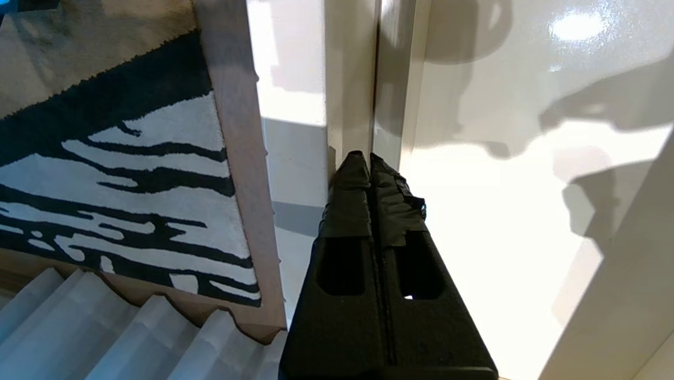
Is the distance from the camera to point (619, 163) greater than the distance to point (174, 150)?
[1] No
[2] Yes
[1] No
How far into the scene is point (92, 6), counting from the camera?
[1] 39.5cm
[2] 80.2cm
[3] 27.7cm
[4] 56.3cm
[4] 56.3cm
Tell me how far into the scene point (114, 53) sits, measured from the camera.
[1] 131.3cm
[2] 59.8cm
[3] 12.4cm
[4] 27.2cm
[2] 59.8cm
